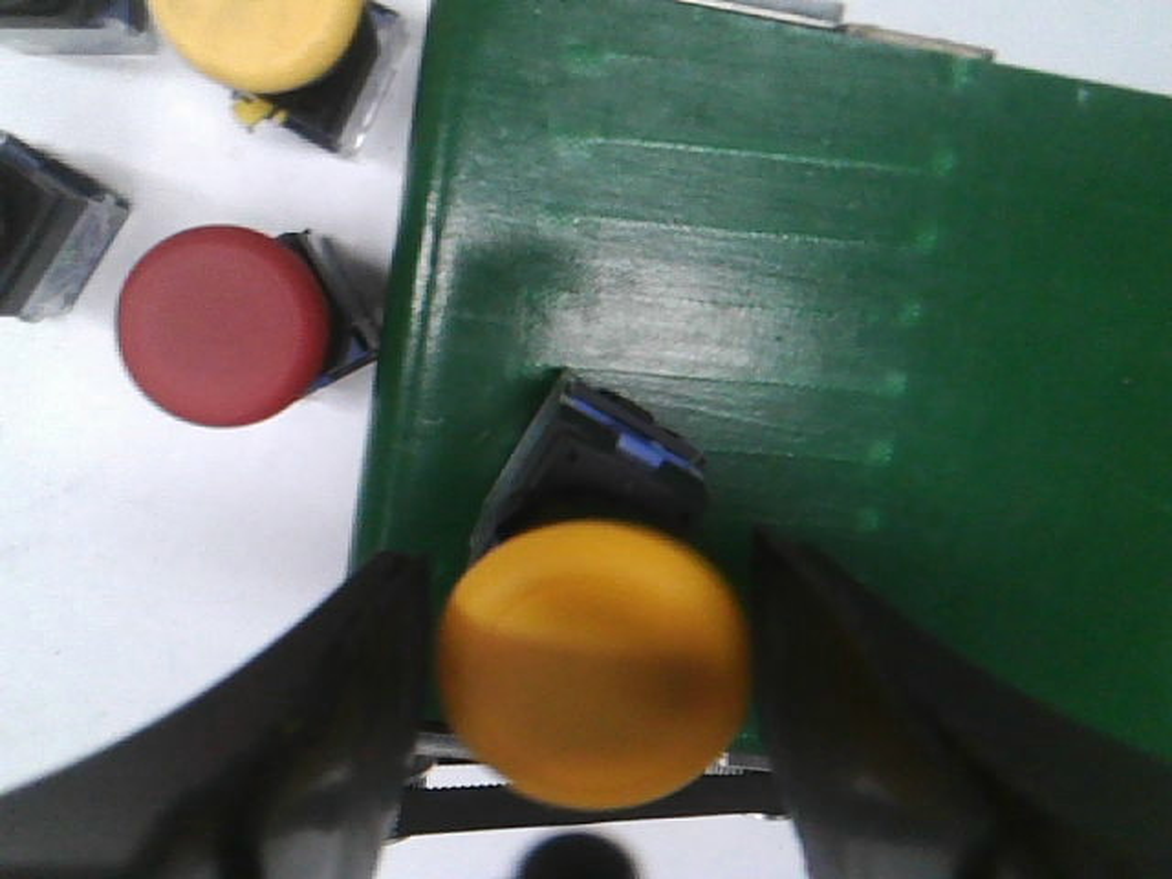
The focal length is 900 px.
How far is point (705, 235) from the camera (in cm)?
17.9
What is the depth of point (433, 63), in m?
0.17
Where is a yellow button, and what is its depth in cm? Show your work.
Position in the image: (596, 640)
Endpoints: (438, 665), (749, 665)
Span in pixels = 749 - 438 = 311 px
True span: about 4.0 cm
Depth = focal length * true span / span in pixels = 900 * 4.0 / 311 = 11.6 cm
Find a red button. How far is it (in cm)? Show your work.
Position in the image: (222, 312)
Endpoints: (119, 325), (328, 325)
Span in pixels = 328 - 119 = 209 px
True span: about 3.7 cm
Depth = focal length * true span / span in pixels = 900 * 3.7 / 209 = 15.9 cm
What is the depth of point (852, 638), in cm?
9.6
